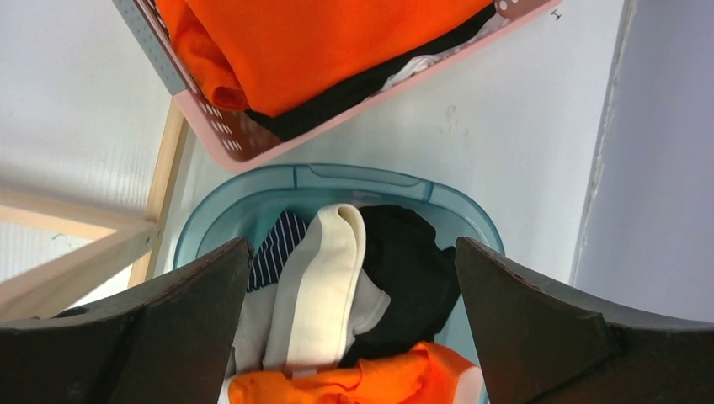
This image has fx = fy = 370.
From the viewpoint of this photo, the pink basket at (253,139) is 29 cm away.
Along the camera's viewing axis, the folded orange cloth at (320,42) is 25 cm out.
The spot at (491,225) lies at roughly 28 cm from the camera.
